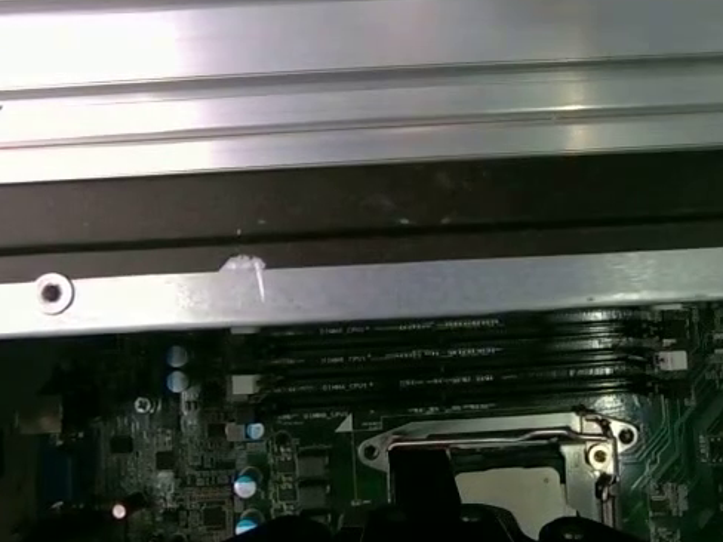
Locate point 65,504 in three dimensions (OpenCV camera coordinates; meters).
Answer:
(-0.104, 0.082, 0.213)

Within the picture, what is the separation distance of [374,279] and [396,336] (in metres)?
0.149

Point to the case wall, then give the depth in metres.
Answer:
(360,290), 0.070 metres

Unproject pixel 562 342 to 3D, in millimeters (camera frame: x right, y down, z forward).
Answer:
(74, 26, 215)

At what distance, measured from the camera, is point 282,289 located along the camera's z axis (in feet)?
0.231

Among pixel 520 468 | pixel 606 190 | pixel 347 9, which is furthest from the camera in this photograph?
pixel 347 9

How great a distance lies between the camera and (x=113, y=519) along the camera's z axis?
0.213 metres

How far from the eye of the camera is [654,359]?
0.675 ft

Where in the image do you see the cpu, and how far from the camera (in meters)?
(514,487), 0.207 meters

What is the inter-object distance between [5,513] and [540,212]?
19.9cm

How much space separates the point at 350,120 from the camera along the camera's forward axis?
24.9cm

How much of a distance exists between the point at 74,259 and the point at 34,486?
17.2cm

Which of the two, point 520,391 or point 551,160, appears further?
point 520,391

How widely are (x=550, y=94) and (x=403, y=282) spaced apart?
0.685 ft

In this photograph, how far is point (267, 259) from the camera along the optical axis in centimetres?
7.0

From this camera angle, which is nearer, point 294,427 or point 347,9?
point 294,427

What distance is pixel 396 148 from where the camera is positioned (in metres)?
0.250

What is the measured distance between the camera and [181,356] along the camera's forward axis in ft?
0.696

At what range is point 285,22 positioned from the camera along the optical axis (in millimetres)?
247
